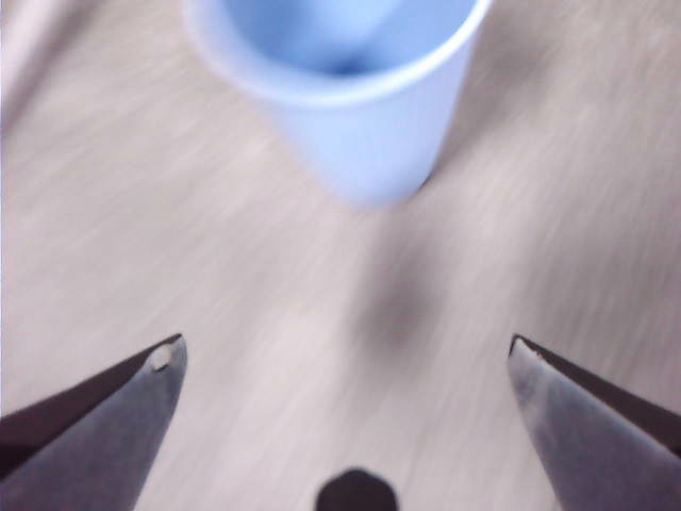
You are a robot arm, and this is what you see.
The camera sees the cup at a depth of 20.0 cm.
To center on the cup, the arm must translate left.
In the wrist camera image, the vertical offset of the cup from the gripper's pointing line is 7.7 cm up.
